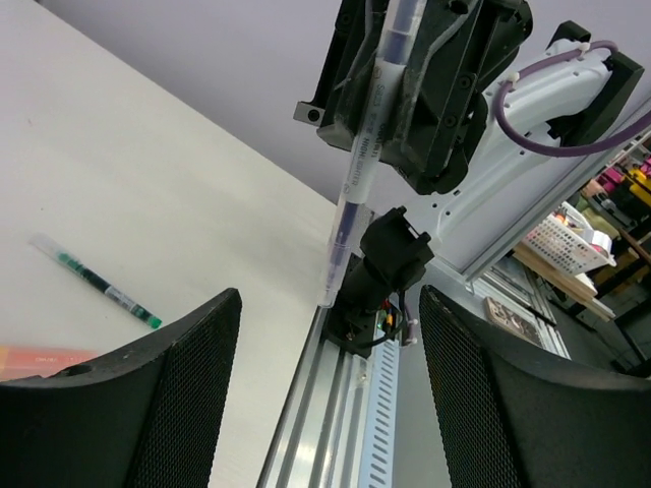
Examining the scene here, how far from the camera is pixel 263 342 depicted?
442mm

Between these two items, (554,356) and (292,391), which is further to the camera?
(292,391)

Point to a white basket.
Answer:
[570,234]

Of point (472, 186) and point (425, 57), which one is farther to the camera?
point (472, 186)

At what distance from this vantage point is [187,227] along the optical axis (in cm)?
50.2

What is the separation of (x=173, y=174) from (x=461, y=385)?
547 mm

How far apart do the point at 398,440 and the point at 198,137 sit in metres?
0.548

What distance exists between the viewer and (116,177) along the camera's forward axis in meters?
0.493

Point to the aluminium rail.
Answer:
(336, 408)

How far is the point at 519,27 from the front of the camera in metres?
0.251

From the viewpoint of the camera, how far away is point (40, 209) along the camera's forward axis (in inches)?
15.74

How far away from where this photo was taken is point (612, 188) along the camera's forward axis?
4.772m

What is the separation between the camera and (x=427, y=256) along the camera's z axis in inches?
19.49

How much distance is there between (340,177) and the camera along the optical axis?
818 mm

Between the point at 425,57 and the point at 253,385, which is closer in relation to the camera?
the point at 425,57

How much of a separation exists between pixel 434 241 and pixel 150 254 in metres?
0.328

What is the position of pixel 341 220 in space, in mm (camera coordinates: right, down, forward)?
(4, -10, 152)

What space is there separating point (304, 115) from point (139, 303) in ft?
0.935

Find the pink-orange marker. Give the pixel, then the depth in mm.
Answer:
(41, 358), 298 mm

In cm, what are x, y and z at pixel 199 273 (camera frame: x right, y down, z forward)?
(-15.1, 3.2, 45.9)
